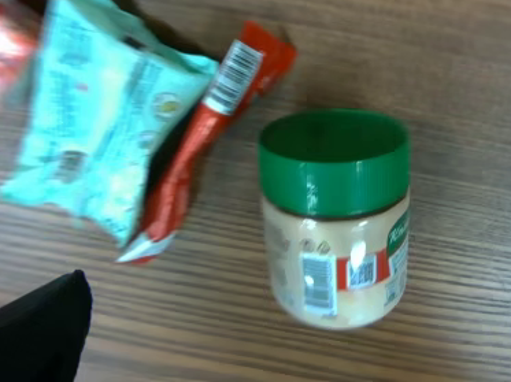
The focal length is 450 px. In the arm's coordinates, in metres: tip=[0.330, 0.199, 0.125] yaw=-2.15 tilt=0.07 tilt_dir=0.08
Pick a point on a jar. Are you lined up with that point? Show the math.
Jar: pixel (332, 151)
Where the gripper would land: (312, 148)
Offset right in the image ~ 0.007 m
Offset up in the image ~ 0.000 m
Image right, in the arm's axes = (cos(yaw), sin(yaw)) = (cos(-2.15), sin(-2.15)) = (-0.547, -0.837)
Image up, in the arm's axes = (-sin(yaw), cos(yaw)) = (0.837, -0.547)
Move = offset right * image right + offset up * image up = 0.007 * (-0.547, -0.837) + 0.000 * (0.837, -0.547) = (-0.004, -0.006) m
New position = tip + move = (0.330, 0.199) + (-0.004, -0.006) = (0.326, 0.193) m
Length of the move = sqrt((-0.004)**2 + (-0.006)**2) = 0.007 m
Lined up (within 0.02 m)? 0.007 < 0.02, so yes
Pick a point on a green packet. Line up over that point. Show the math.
Green packet: pixel (119, 85)
Where the gripper would land: (312, 148)
Offset right in the image ~ -0.082 m
Offset up in the image ~ 0.018 m
Image right, in the arm's axes = (cos(yaw), sin(yaw)) = (cos(-2.15), sin(-2.15)) = (-0.547, -0.837)
Image up, in the arm's axes = (-sin(yaw), cos(yaw)) = (0.837, -0.547)
Move = offset right * image right + offset up * image up = -0.082 * (-0.547, -0.837) + 0.018 * (0.837, -0.547) = (0.060, 0.059) m
New position = tip + move = (0.330, 0.199) + (0.060, 0.059) = (0.390, 0.258) m
Length of the move = sqrt(0.060**2 + 0.059**2) = 0.084 m
Lined up to begin with (within 0.02 m)? 0.084 >= 0.02, so no
